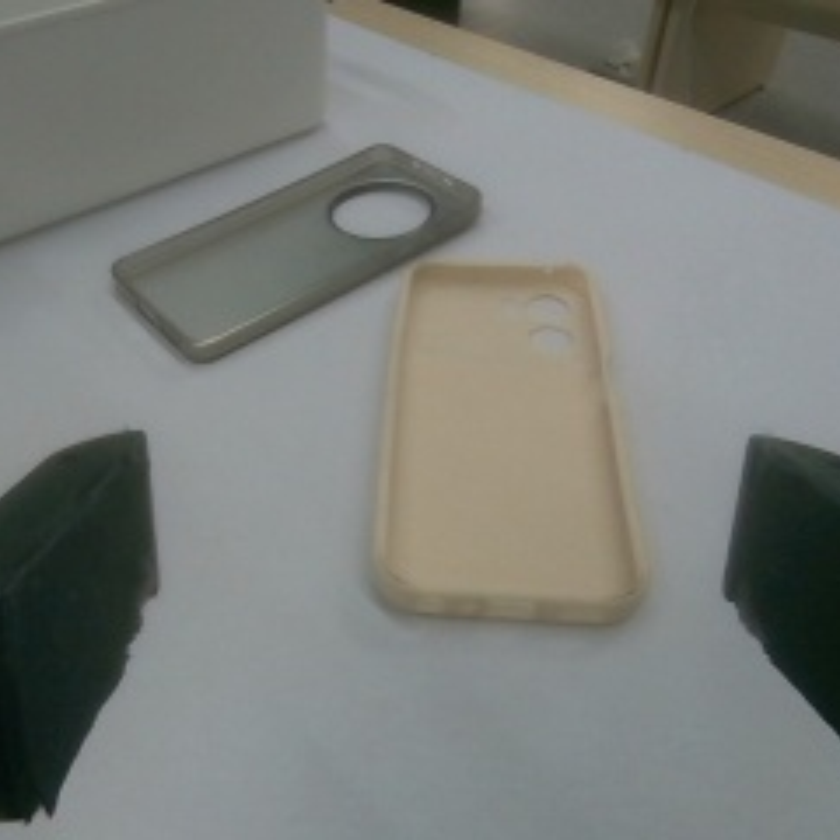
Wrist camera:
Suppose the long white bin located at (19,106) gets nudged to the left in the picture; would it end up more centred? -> No.
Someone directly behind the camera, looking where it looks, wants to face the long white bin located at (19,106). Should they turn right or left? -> Left.
